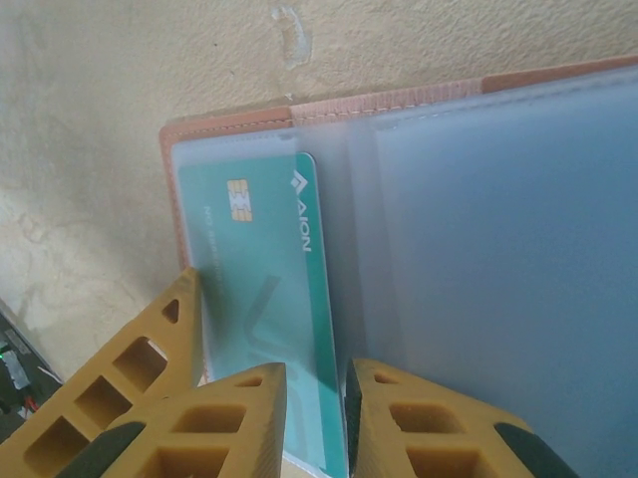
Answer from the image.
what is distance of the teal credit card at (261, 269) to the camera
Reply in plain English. The z-distance from the camera to the teal credit card at (261, 269) is 10.4 centimeters.
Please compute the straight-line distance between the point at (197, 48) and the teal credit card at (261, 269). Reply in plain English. The vector from the point at (197, 48) to the teal credit card at (261, 269) has a length of 6.4 centimeters.
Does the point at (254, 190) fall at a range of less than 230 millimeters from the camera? Yes
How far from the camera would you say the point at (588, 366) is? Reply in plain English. The point at (588, 366) is at a depth of 6.6 centimeters.
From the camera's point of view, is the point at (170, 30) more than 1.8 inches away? Yes
